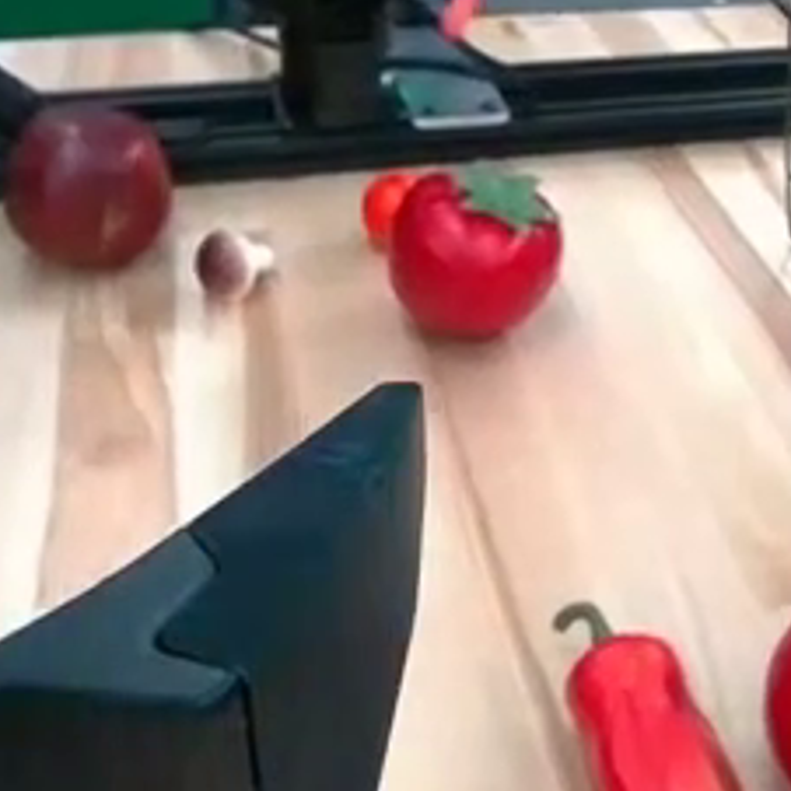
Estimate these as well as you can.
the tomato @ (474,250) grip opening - 6.7 centimetres
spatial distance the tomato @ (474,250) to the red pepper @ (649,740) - 20.2 centimetres
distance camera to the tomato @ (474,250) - 43.7 centimetres
